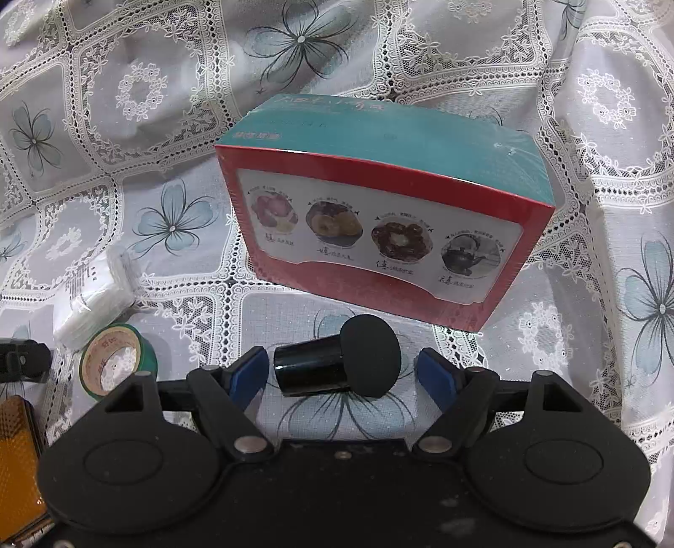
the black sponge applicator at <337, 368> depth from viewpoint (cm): 13.1
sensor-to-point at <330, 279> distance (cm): 16.5
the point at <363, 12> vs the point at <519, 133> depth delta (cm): 2.7
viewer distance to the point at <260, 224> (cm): 14.9
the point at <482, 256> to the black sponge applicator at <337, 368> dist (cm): 7.7
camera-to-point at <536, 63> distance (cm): 15.2
